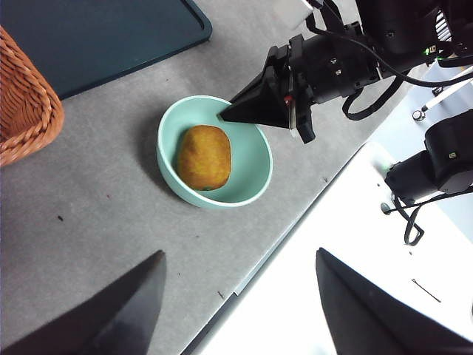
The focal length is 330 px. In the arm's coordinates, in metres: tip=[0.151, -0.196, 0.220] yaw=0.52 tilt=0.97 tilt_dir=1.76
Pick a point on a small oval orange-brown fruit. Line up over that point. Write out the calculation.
Small oval orange-brown fruit: pixel (203, 155)
Going straight down, the gripper lands at: (140, 328)
Error right in the picture ≈ 0.027 m
Error up in the picture ≈ 0.147 m
Picture right, in the arm's axes = (cos(yaw), sin(yaw)) = (cos(0.52), sin(0.52)) = (0.868, 0.497)
Picture up, in the arm's axes = (-sin(yaw), cos(yaw)) = (-0.497, 0.868)
Move = error right × picture right + error up × picture up = 0.027 × (0.868, 0.497) + 0.147 × (-0.497, 0.868) = (-0.050, 0.141) m
Goal = tip + move = (0.151, -0.196) + (-0.050, 0.141) = (0.101, -0.055) m
Length of the move = √((-0.050)² + 0.141²) = 0.150 m
Lined up already (within 0.02 m)? 0.150 ≥ 0.02, so no
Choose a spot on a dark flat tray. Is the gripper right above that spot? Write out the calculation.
Dark flat tray: pixel (96, 36)
Going straight down, the gripper lands at: (140, 328)
Error right in the picture ≈ -0.095 m
Error up in the picture ≈ 0.288 m
Picture right, in the arm's axes = (cos(yaw), sin(yaw)) = (cos(0.52), sin(0.52)) = (0.868, 0.497)
Picture up, in the arm's axes = (-sin(yaw), cos(yaw)) = (-0.497, 0.868)
Move = error right × picture right + error up × picture up = -0.095 × (0.868, 0.497) + 0.288 × (-0.497, 0.868) = (-0.226, 0.203) m
Goal = tip + move = (0.151, -0.196) + (-0.226, 0.203) = (-0.075, 0.007) m
Length of the move = √((-0.226)² + 0.203²) = 0.304 m
Lined up (within 0.02 m)? 0.304 ≥ 0.02, so no
